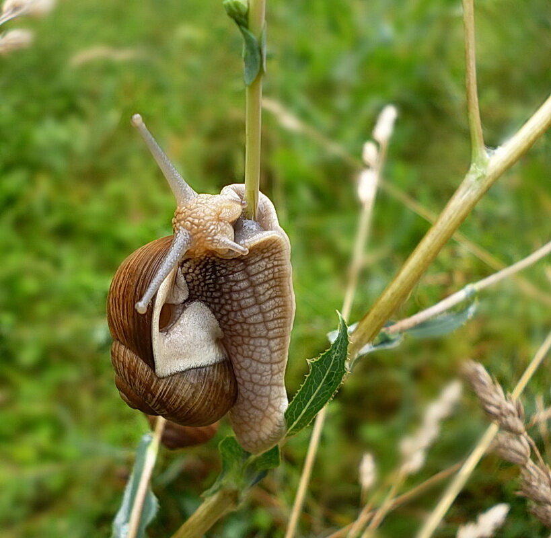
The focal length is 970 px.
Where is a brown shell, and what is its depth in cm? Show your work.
Pixel: (138, 354)
Opposite edges: (116, 272), (196, 425)
Span in the image = √((196 - 116)² + (425 - 272)²) = 173 px
Physical span ≈ 3.9 cm
Depth = focal length · physical span / span in the image = 970 · 3.9 / 173 = 21.9 cm
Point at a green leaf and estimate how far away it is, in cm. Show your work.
Pixel: (319, 382)
Opposite edges: (288, 435), (346, 325)
Span in the image = √((346 - 288)² + (435 - 325)²) = 124 px
Physical span ≈ 2.7 cm
Depth = focal length · physical span / span in the image = 970 · 2.7 / 124 = 21.1 cm
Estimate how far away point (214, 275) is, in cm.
22.7
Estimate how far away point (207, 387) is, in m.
0.22
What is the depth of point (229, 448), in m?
0.23
